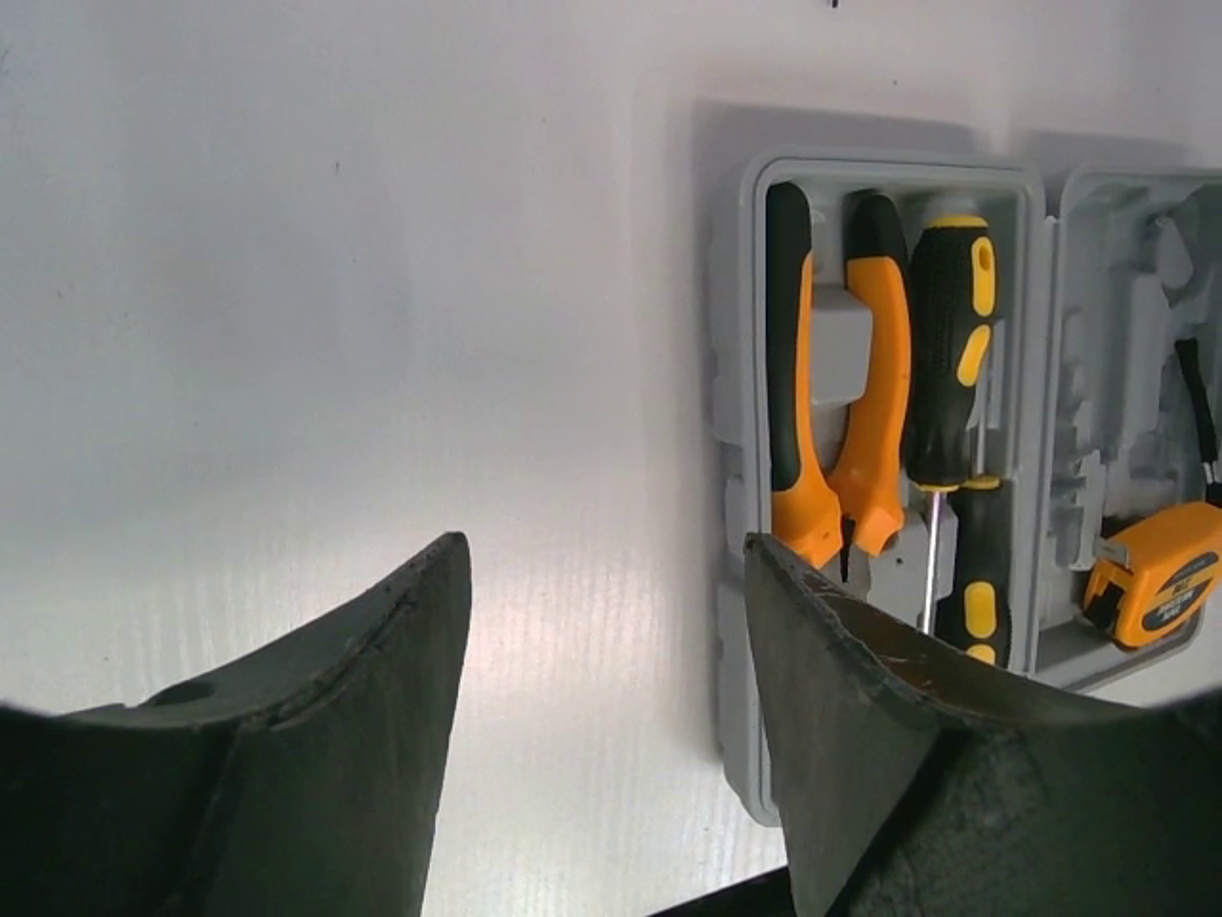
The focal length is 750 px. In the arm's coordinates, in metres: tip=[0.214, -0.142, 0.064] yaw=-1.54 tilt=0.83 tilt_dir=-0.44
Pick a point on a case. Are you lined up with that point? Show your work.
Case: at (736, 383)
Going straight down, the gripper lands at: (511, 499)
Offset right in the picture: about 0.062 m
Offset up in the picture: about 0.029 m
Picture right, in the arm's axes = (cos(yaw), sin(yaw)) = (cos(-1.54), sin(-1.54)) = (0.031, -1.000)
Picture up, in the arm's axes = (-sin(yaw), cos(yaw)) = (1.000, 0.031)
Move = offset right * picture right + offset up * picture up = 0.062 * (0.031, -1.000) + 0.029 * (1.000, 0.031) = (0.031, -0.061) m
New position = tip + move = (0.214, -0.142) + (0.031, -0.061) = (0.245, -0.203) m
Length of the move = sqrt(0.031^2 + (-0.061)^2) = 0.068 m
Lined up (within 0.02 m)? 0.068 >= 0.02, so no
